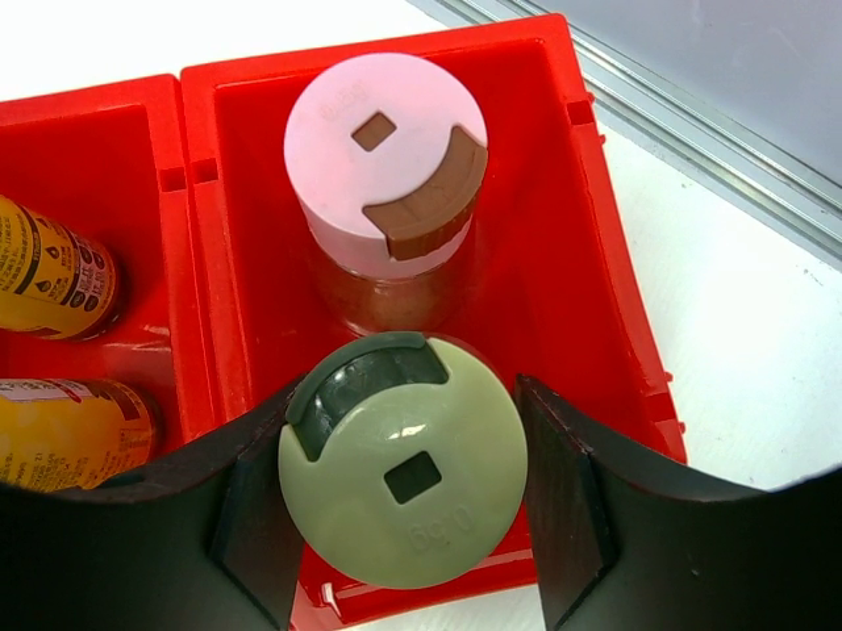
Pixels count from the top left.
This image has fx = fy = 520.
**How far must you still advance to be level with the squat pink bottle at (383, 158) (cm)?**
2 cm

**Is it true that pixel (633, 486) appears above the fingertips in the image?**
no

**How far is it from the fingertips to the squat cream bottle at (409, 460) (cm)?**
6 cm

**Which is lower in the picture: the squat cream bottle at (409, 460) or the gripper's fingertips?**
the squat cream bottle at (409, 460)

